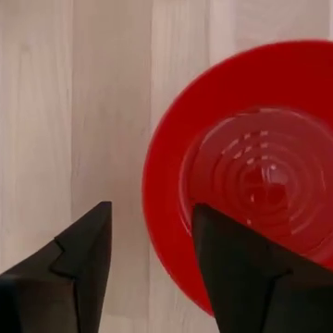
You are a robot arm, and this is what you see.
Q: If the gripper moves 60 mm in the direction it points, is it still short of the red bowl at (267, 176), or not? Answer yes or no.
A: No.
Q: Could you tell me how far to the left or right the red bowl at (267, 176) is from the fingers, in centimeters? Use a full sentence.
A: The left-right offset of the red bowl at (267, 176) with respect to the end effector is 5.9 cm to the right.
